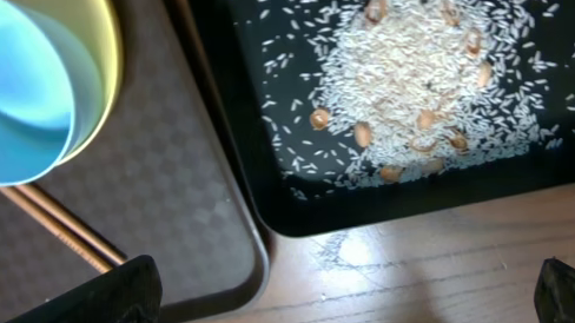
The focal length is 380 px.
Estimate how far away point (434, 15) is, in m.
0.239
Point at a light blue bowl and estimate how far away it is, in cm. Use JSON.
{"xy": [35, 91], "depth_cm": 27.3}
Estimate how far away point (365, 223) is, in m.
0.255
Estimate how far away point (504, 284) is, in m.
0.300
